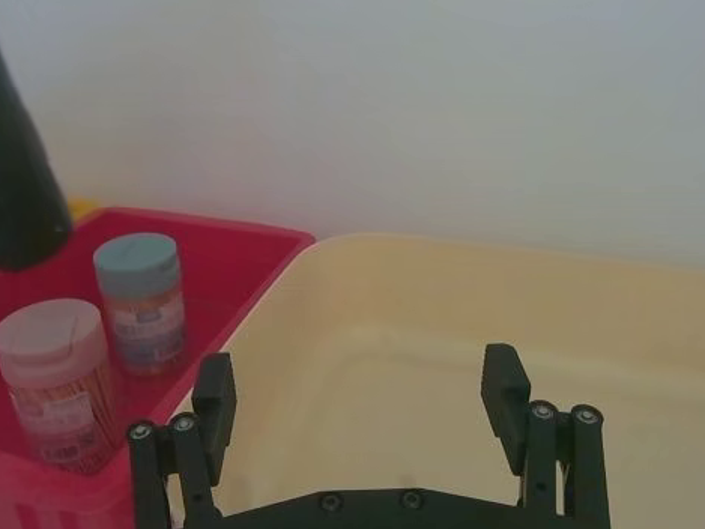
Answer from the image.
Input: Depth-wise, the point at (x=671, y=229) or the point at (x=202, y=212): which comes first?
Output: the point at (x=671, y=229)
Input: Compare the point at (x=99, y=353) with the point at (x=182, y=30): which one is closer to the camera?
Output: the point at (x=99, y=353)
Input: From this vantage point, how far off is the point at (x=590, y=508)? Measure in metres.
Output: about 0.128 metres
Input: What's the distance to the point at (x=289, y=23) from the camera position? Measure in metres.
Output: about 0.390 metres
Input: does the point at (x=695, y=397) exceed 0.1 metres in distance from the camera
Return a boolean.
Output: true
